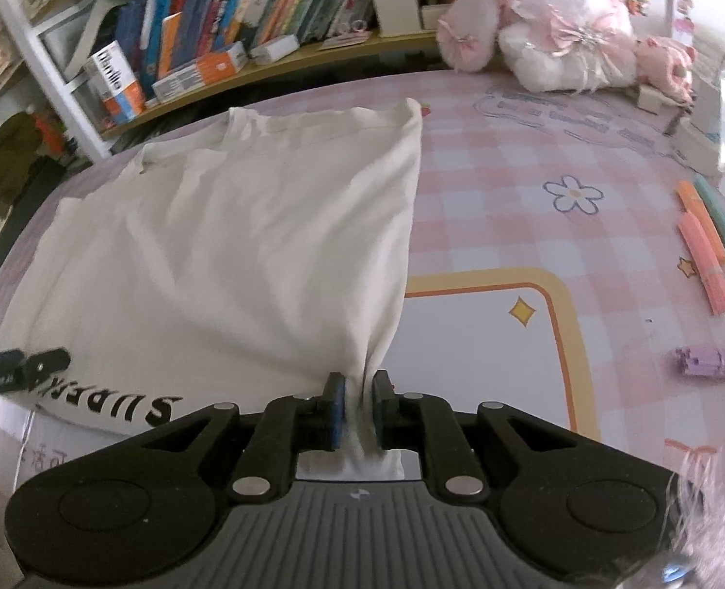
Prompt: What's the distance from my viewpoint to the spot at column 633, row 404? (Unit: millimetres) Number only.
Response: 132

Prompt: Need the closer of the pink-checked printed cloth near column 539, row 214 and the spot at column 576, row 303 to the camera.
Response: spot at column 576, row 303

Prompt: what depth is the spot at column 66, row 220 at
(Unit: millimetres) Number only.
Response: 372

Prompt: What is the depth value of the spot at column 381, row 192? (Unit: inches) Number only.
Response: 9.0

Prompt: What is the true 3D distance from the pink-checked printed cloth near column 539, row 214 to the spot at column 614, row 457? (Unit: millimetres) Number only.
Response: 186

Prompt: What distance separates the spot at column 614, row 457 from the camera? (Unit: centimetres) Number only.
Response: 5.4

